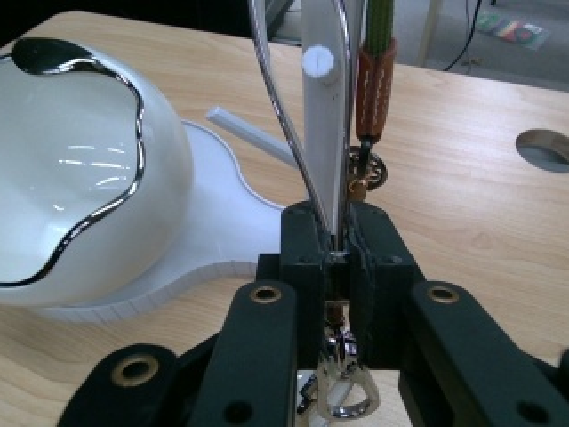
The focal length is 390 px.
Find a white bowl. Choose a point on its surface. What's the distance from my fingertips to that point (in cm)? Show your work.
Where the fingertips would meet: pixel (330, 235), depth: about 11.2 cm
White bowl: pixel (57, 162), depth: about 23.4 cm
Ahead = object depth - fingertip depth = 23.4 - 11.2 = 12.2 cm
Right of the fingertips: about -15.6 cm
Down from the fingertips: about -3.7 cm
Total distance = sqrt(ahead^2 + right^2 + down^2) = sqrt(12.2^2 + (-15.6)^2 + (-3.7)^2) = 20.1 cm
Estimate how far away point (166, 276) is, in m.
0.223
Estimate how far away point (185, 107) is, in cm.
34.5
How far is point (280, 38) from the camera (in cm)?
174.7
